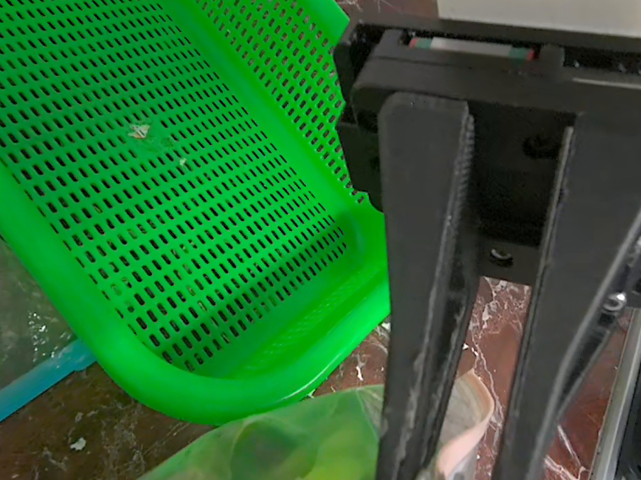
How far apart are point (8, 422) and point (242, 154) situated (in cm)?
21.4

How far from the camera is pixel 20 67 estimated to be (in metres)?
0.399

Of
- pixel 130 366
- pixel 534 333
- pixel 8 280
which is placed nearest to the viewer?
pixel 534 333

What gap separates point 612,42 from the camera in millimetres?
115

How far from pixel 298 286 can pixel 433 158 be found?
298mm

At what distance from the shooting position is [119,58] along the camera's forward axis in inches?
17.32

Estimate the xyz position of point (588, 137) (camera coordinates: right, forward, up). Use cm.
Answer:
(5.3, 10.4, 1.9)

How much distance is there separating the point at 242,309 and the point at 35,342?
0.110 meters

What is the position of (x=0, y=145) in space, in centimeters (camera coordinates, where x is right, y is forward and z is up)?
(-18.2, 37.3, 5.4)

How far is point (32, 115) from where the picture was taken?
38.7cm

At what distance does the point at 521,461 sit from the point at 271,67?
408 mm

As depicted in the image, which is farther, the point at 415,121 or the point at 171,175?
the point at 171,175

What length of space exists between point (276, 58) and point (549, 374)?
40.0 cm

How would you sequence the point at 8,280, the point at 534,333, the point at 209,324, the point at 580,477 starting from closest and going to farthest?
the point at 534,333
the point at 8,280
the point at 209,324
the point at 580,477

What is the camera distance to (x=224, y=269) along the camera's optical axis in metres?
0.393

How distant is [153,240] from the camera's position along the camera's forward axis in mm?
380

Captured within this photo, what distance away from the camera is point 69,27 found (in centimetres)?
43.1

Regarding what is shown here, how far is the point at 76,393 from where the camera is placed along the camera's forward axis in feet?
1.073

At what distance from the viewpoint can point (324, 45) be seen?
0.430m

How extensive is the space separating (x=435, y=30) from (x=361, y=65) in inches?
0.79

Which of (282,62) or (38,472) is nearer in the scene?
(38,472)

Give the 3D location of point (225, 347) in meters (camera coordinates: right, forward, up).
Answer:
(-0.053, 0.366, -0.060)

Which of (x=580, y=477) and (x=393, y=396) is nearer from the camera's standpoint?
(x=393, y=396)
